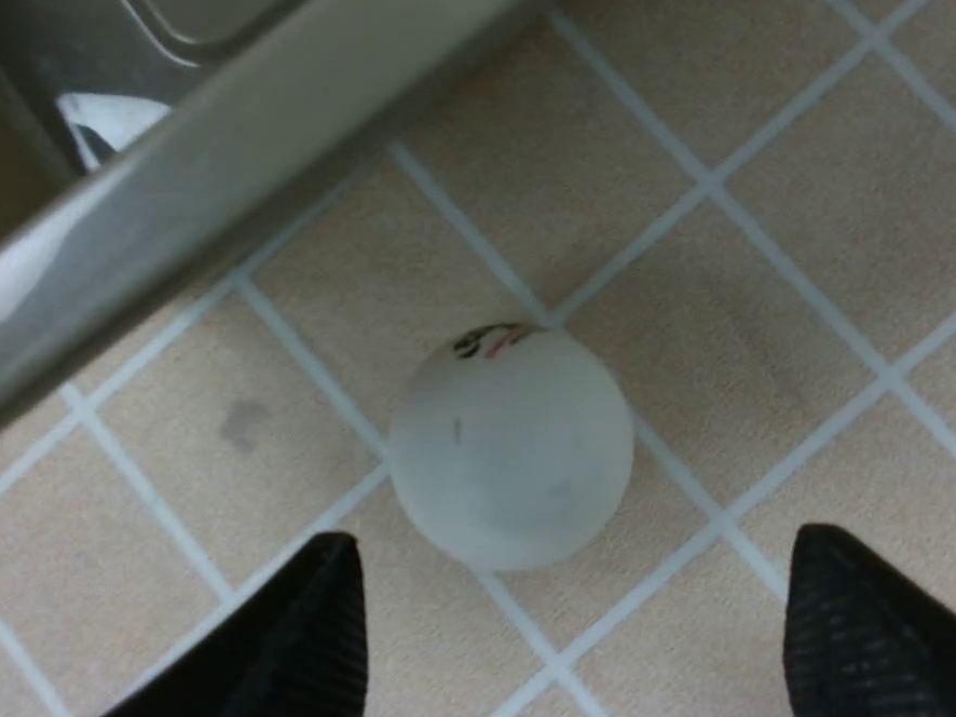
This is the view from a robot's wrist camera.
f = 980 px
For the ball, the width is 3.9 cm.
